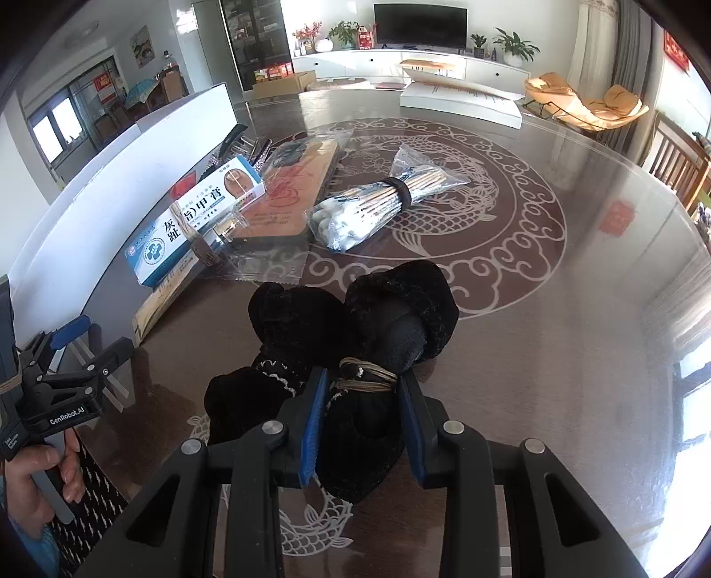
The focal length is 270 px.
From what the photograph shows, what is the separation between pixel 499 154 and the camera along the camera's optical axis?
0.27 m

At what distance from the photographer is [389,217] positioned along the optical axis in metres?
0.19

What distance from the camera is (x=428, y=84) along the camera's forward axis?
379 millimetres

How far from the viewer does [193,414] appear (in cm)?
14.3

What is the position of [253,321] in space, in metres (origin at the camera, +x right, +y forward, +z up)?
(-0.055, 0.135, -0.008)

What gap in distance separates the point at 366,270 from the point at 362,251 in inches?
0.71

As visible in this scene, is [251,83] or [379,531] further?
[251,83]

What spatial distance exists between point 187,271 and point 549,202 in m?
0.34

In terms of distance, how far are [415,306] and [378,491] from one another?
0.10m

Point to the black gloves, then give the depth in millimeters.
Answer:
(356,338), 119 millimeters

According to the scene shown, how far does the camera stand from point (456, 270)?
0.18 m

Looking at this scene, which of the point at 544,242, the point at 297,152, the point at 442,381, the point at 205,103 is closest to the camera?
the point at 442,381

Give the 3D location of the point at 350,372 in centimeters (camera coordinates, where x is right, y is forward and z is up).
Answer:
(-0.4, 11.1, -2.7)

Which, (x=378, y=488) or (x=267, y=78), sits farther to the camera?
(x=267, y=78)

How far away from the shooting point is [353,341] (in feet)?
0.39

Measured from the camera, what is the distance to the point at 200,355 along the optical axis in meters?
0.16

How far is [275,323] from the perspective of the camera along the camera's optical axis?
0.413ft

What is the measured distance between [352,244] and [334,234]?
1.5 centimetres
